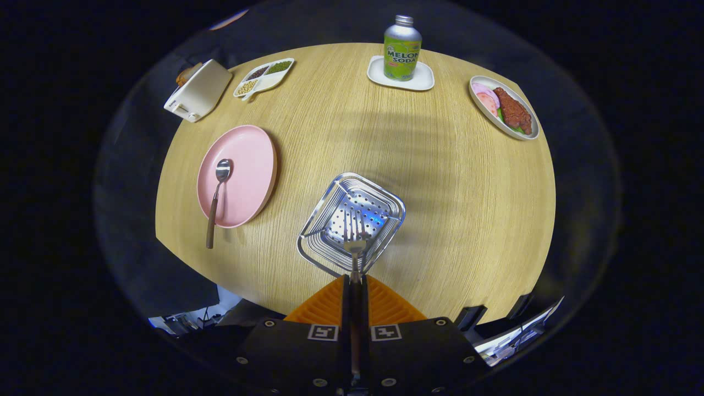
Depth reading at the surface at column 298, row 317 (m)? Answer in JSON. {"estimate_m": 0.077}
Depth reading at the surface at column 421, row 153 (m)? Answer in JSON. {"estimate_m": 0.253}
Depth reading at the surface at column 412, row 102 (m)? Answer in JSON. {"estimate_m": 0.258}
Depth reading at the surface at column 218, row 126 (m)? Answer in JSON. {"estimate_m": 0.301}
Depth reading at the surface at column 347, row 87 (m)? Answer in JSON. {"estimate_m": 0.274}
Depth reading at the surface at column 212, row 140 (m)? Answer in JSON. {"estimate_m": 0.298}
